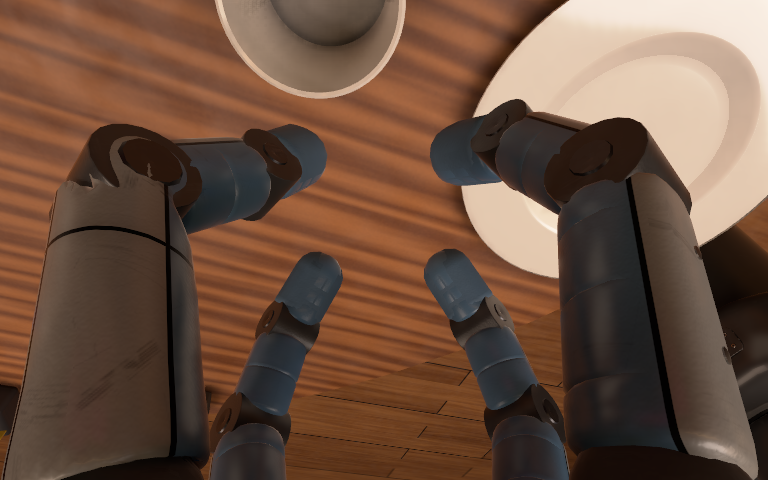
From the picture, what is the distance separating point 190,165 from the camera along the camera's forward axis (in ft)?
0.242

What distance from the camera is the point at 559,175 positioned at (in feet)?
0.239

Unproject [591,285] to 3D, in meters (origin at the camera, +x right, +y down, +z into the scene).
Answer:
(0.028, 0.006, 0.056)

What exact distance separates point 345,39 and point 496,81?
0.103 meters

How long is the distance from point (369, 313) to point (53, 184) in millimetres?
300

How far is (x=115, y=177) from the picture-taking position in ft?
0.200

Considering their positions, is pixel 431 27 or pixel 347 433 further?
pixel 347 433

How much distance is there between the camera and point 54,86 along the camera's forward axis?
0.286m

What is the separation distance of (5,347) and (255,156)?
56.4 cm

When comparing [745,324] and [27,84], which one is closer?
[27,84]

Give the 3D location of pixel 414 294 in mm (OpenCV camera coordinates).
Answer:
(31, 56, 423)

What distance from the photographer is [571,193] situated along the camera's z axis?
6.8 cm

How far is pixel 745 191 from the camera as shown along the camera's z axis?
1.100ft

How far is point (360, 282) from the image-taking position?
0.411 m

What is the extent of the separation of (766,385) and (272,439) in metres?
0.484

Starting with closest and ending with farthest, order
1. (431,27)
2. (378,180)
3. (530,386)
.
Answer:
(530,386) → (431,27) → (378,180)

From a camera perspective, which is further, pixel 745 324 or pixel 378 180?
pixel 745 324

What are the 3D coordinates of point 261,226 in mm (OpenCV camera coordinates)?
(-108, -12, 365)

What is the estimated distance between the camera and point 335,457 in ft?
7.681

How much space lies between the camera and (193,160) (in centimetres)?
7.5

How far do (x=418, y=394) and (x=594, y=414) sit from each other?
6.656 feet

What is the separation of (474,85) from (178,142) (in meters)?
0.254

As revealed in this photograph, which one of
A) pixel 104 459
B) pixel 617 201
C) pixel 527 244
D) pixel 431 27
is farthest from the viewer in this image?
pixel 527 244
